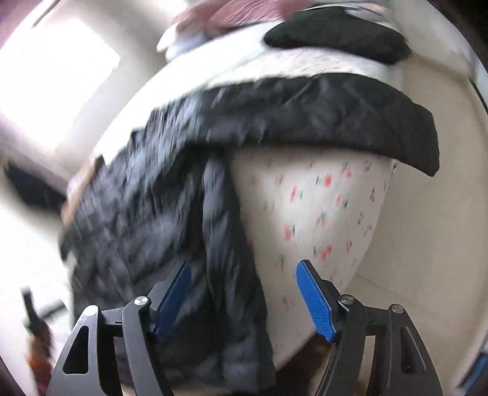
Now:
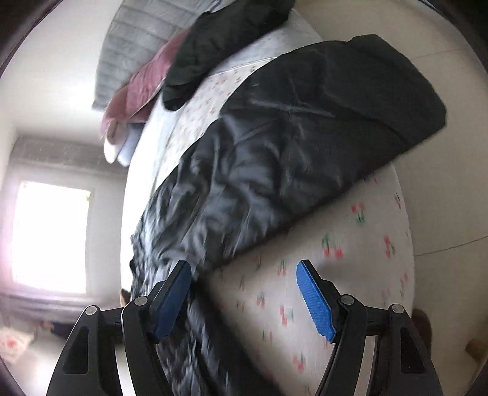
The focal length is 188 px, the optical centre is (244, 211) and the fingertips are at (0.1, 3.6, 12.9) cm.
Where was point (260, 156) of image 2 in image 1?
[332, 108]
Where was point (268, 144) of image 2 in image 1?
[342, 108]
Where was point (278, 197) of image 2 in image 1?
[333, 130]
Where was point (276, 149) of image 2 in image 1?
[344, 112]
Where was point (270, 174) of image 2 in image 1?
[333, 119]
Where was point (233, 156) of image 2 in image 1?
[314, 97]
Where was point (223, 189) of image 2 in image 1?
[294, 110]
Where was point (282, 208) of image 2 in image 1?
[332, 135]
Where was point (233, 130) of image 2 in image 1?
[323, 87]
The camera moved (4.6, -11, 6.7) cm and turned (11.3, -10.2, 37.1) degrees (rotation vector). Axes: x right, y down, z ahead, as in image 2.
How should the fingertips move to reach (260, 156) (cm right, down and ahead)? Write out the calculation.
In image 1: (332, 108)
Lens distortion: too large to triangulate
Depth ~ 15.6 cm
Right of the camera ~ 1.3 cm
Down from the camera ~ -4.8 cm
Offset = (right, down, depth) - fingertips = (1.3, -4.8, 15.6) - (0.1, 3.6, 12.9) = (1.2, -8.4, 2.7) cm
Between the fingers? no
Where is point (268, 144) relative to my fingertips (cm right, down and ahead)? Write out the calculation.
In image 1: (342, 108)
Lens distortion: too large to triangulate
Depth ~ 15.4 cm
Right of the camera ~ 2.1 cm
Down from the camera ~ -5.8 cm
Offset = (right, down, depth) - fingertips = (2.1, -5.8, 15.4) - (0.1, 3.6, 12.9) = (2.0, -9.4, 2.5) cm
Between the fingers? no
